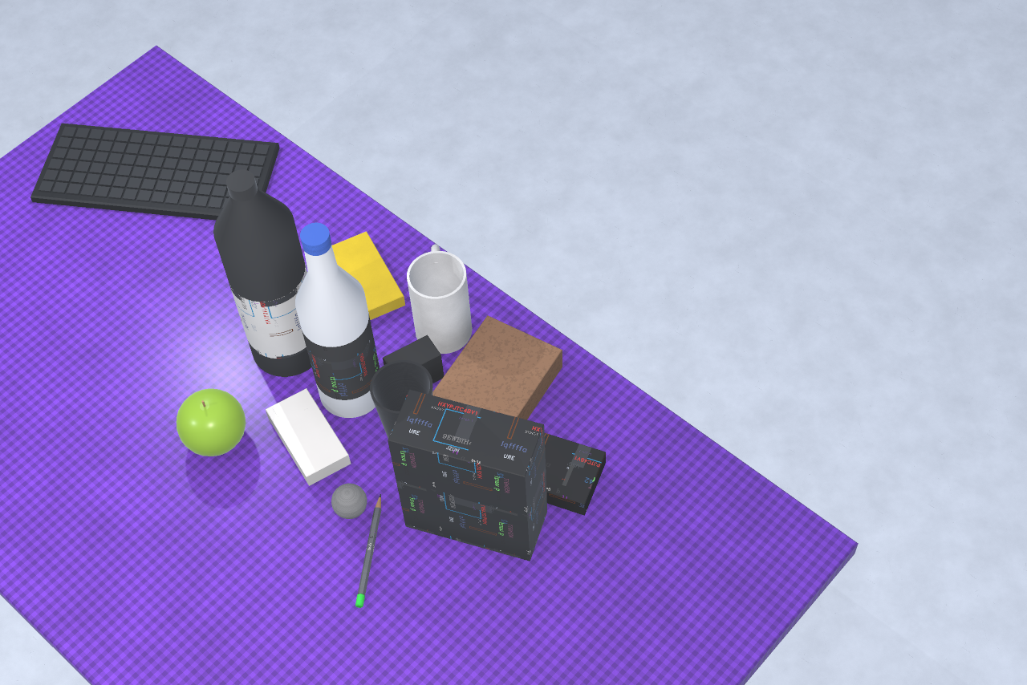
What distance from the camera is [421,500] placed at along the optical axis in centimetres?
161.2

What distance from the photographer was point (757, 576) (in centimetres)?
163.4

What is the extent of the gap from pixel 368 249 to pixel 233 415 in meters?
0.298

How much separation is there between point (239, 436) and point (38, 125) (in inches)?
54.59

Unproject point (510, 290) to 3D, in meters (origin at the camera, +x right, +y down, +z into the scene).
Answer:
(-0.005, -0.090, 2.602)

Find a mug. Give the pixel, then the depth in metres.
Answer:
(441, 311), 1.737 metres

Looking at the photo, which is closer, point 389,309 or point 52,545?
point 52,545

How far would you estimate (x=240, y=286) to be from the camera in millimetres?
1657

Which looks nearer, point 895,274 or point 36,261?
point 36,261

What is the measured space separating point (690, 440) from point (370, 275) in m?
0.445

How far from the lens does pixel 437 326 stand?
176.2 cm

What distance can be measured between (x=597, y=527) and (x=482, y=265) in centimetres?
103.0

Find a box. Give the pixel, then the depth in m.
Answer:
(501, 370), 1.747 m

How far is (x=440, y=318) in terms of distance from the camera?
68.79 inches

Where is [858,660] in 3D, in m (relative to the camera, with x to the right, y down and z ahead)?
(0.507, 0.467, 2.206)

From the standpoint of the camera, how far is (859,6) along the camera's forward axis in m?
2.956

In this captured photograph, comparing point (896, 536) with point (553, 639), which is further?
point (896, 536)

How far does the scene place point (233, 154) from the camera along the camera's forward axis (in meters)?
1.977

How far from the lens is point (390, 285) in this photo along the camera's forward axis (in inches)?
72.57
